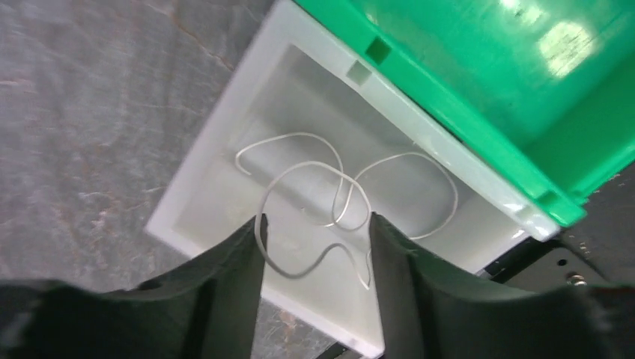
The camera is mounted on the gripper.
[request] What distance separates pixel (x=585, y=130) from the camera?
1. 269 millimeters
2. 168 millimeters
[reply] 2
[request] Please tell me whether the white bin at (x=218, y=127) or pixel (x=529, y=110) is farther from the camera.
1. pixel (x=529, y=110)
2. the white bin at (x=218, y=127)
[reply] 1
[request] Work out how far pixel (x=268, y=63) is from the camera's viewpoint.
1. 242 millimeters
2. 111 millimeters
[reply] 2
